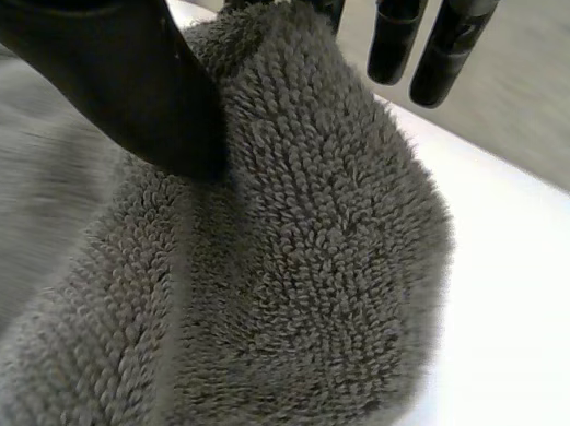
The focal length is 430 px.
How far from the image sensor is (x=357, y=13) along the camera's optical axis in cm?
67.8

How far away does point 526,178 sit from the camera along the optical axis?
0.556 metres

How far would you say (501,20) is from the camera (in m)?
0.557

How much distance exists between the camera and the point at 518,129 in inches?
22.61

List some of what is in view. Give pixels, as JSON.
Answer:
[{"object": "towel", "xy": [317, 256]}]

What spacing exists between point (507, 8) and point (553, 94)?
0.124 metres

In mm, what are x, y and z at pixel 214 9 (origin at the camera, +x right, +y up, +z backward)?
(-145, 423, -869)

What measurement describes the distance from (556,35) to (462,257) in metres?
0.328

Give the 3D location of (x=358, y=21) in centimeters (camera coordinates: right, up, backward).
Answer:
(11.6, 30.5, -68.0)

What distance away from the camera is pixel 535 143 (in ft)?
1.855

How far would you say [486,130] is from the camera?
0.598 metres

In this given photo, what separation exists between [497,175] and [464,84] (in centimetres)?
14.5

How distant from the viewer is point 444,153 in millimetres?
557

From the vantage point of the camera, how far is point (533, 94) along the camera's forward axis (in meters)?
0.554
